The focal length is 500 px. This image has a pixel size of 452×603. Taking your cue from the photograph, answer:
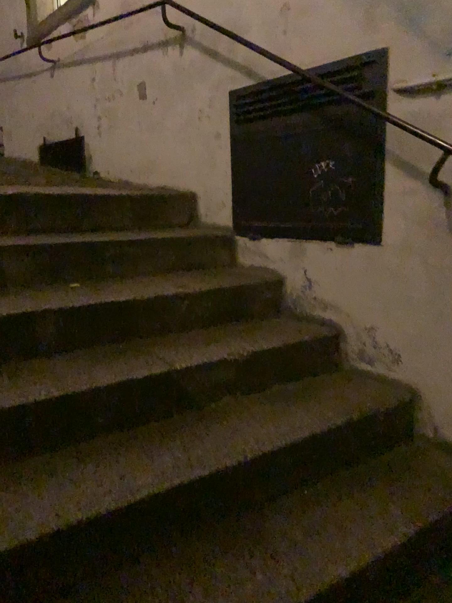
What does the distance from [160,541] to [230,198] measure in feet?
4.86

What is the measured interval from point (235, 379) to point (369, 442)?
0.48 m

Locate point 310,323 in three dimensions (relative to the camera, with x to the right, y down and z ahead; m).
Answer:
(0.34, 0.11, 1.98)

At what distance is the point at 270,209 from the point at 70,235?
0.81m

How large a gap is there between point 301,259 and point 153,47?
1446mm

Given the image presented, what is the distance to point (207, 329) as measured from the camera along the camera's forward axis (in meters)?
1.88

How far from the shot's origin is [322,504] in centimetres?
136

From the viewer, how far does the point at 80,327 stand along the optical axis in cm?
164

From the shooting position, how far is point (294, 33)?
1.85m

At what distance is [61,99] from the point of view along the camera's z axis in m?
3.49

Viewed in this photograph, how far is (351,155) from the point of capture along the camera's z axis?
1.73 meters

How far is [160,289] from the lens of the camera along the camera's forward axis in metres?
1.84

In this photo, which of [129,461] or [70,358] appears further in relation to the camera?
[70,358]

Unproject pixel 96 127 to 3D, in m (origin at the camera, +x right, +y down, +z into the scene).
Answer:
(-0.81, -1.06, 3.16)

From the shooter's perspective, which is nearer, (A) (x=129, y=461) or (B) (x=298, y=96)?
(A) (x=129, y=461)

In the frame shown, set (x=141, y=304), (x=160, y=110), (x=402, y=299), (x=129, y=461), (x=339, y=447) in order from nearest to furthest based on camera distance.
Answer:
(x=129, y=461) < (x=339, y=447) < (x=402, y=299) < (x=141, y=304) < (x=160, y=110)

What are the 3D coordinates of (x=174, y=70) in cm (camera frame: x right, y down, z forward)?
(-25, -110, 246)

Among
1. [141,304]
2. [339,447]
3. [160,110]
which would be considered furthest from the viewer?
[160,110]

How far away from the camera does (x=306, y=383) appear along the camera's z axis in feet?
5.85

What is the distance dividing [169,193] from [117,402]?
124 centimetres

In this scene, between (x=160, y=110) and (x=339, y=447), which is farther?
(x=160, y=110)

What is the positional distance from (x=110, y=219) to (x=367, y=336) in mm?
1208

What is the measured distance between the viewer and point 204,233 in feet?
7.31
